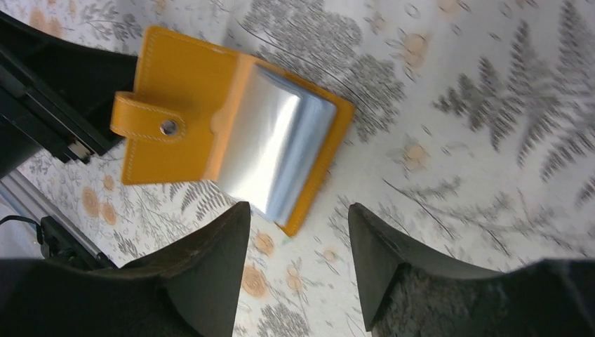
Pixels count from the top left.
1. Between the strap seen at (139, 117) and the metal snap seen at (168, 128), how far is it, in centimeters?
1.9cm.
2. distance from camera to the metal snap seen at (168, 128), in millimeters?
196mm.
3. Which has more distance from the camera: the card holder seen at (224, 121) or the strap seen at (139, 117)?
The card holder.
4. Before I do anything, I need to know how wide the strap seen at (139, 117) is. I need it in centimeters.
2.3cm.
